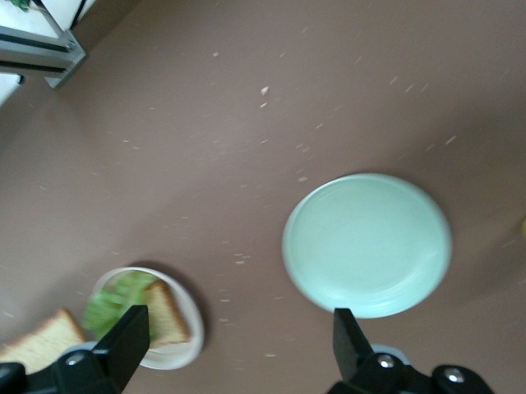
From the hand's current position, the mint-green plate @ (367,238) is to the right.
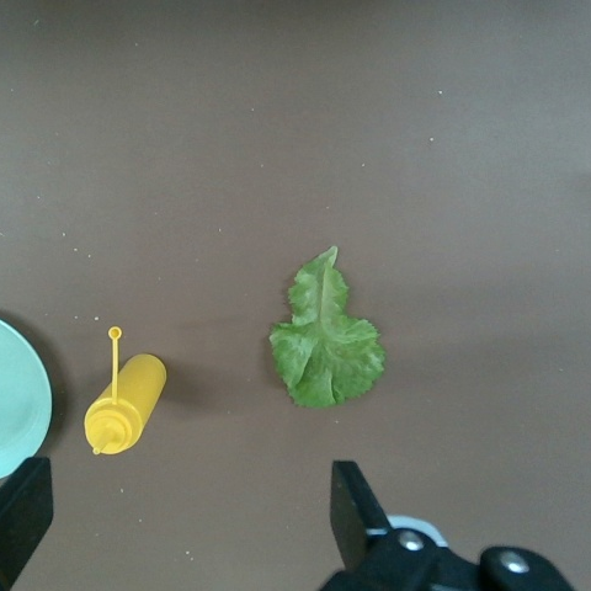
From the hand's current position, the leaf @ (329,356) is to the right.
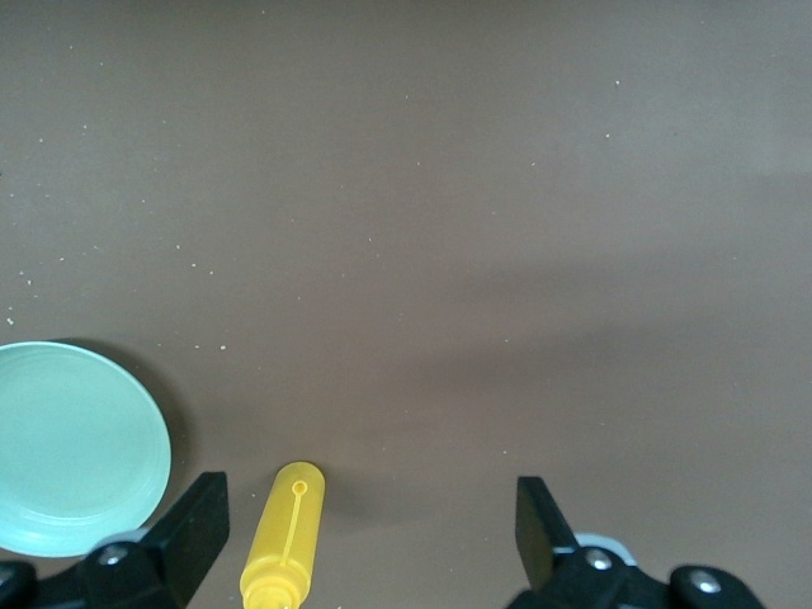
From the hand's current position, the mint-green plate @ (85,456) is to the left.
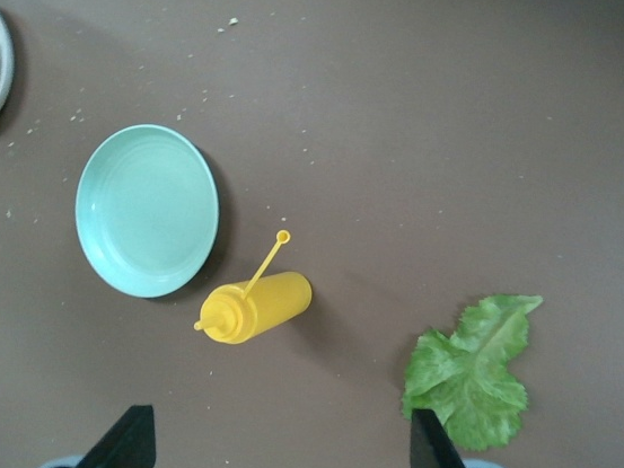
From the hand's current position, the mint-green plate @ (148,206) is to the left.
